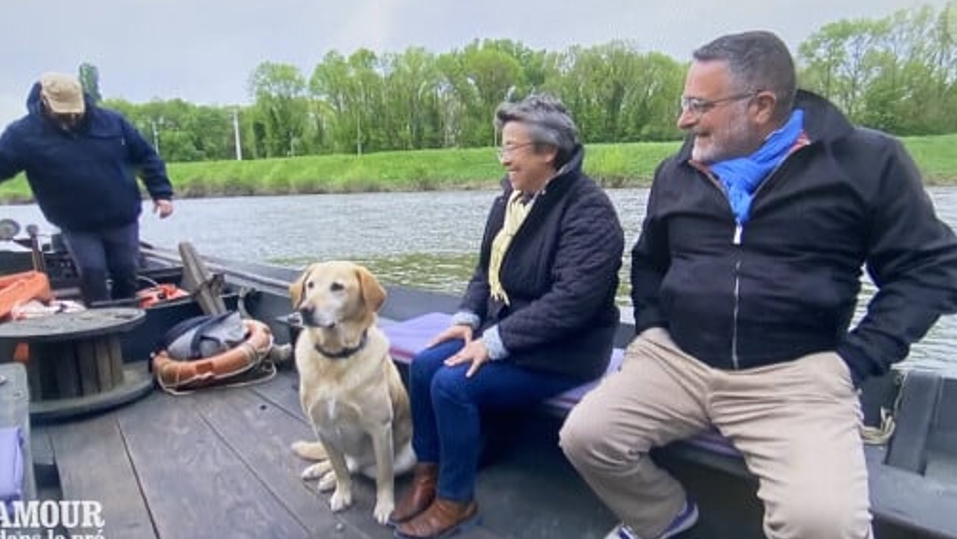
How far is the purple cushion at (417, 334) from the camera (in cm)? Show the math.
Edge pixels: (384, 332), (452, 316)
Physical size ≈ 27.9 cm
Apparent size = √((452 - 384)² + (332 - 316)²) = 70 px
Focal length ≈ 620 px
Distance = focal length × physical size / apparent size = 620 × 27.9 / 70 = 247.1 cm
